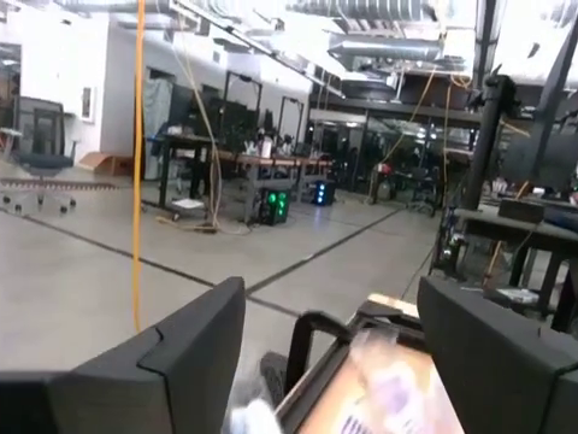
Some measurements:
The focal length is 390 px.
quick q: the surface at (456, 45) farther from cam than the surface at (478, 182)?
yes
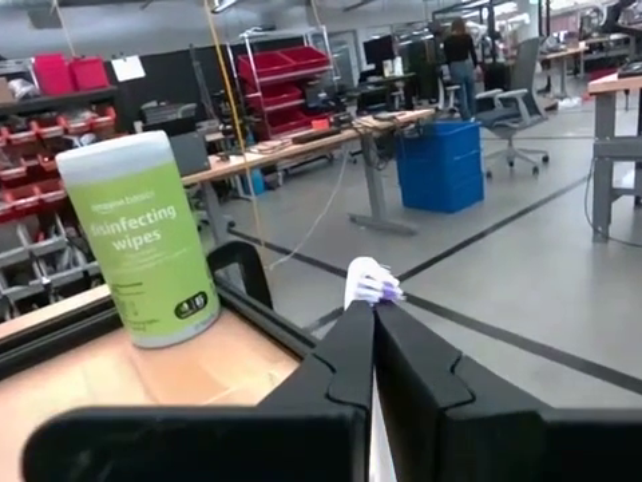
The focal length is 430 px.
quick q: the surface at (269, 251) farther from cam than the surface at (205, 99)?
no
